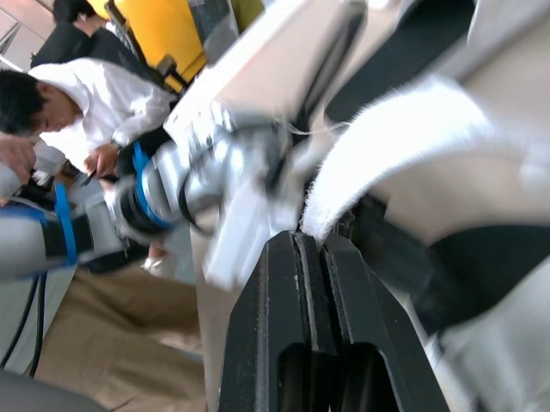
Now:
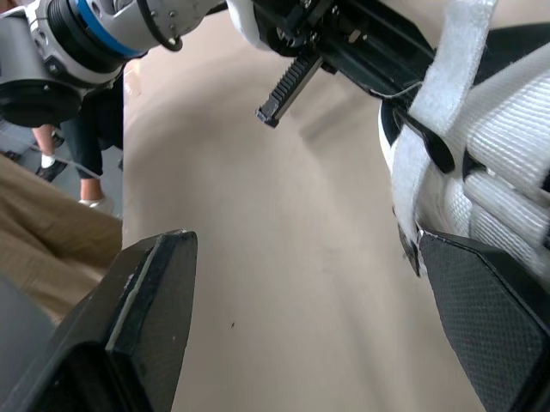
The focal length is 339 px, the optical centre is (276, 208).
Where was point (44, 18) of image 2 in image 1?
[119, 209]
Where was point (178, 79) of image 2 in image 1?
hidden
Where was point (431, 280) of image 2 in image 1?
on the gripper
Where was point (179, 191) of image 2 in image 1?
hidden
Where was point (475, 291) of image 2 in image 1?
on the gripper
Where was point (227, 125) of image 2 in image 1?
hidden
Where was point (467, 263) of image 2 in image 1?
on the gripper
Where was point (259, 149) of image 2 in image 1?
hidden
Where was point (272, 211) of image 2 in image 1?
hidden
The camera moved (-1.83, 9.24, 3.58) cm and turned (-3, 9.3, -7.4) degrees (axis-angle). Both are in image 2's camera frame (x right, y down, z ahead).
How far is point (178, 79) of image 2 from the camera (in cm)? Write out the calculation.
Same point in image 1: hidden, so can't triangulate
Depth: about 31.9 cm
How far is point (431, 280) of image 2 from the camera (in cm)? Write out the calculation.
Same point in image 1: it moves with the camera, so can't triangulate
Depth: about 9.2 cm
